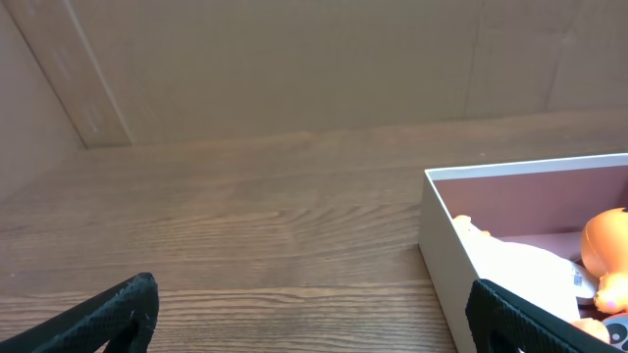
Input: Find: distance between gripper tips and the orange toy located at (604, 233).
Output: About 273 mm
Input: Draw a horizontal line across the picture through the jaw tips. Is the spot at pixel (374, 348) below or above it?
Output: Below
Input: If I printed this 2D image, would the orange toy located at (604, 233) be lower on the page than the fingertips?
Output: No
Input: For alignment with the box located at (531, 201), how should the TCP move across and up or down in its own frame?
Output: Right: 207 mm, down: 82 mm
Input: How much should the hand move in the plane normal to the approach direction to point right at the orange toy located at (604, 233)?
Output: Right: 227 mm, down: 76 mm
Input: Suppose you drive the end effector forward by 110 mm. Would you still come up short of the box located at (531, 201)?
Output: Yes
